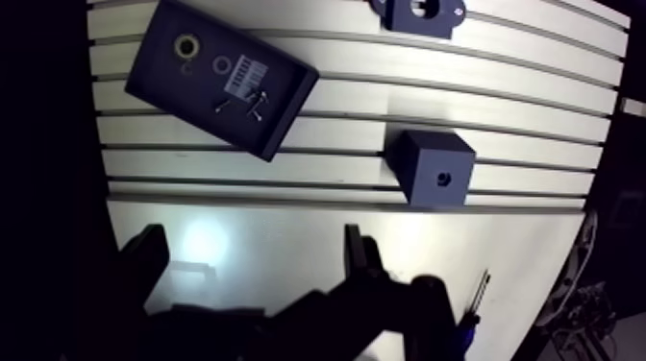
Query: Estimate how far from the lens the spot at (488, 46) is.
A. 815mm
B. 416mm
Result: B.
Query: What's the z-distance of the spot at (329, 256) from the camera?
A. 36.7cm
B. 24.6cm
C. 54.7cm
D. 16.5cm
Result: C.
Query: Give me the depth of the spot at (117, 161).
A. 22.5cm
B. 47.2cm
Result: B.
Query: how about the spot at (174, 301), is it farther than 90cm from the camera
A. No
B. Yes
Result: A.
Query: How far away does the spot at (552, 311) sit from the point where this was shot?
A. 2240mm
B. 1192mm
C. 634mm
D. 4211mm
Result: C.
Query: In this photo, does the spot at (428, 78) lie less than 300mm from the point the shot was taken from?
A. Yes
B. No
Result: B.
